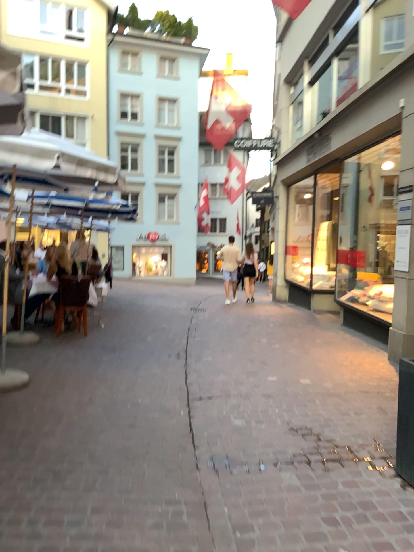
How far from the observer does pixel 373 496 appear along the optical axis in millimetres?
2551

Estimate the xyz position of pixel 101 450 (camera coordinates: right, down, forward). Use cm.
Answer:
(-69, 118, 302)

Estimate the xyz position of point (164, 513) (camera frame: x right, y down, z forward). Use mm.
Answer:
(-216, 1243, 2355)

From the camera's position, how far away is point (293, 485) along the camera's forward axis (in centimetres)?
266

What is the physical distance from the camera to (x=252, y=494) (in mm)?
2574

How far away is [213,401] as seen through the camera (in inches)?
161

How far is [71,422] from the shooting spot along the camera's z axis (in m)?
3.45

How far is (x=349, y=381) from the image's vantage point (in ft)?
15.0

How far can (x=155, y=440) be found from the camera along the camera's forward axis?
3.25 metres

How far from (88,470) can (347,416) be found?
2.05 metres

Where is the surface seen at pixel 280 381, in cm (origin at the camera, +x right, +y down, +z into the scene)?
(74, 112, 461)

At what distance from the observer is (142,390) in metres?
4.31

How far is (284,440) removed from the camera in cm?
327

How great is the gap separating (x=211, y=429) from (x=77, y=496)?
4.04 feet
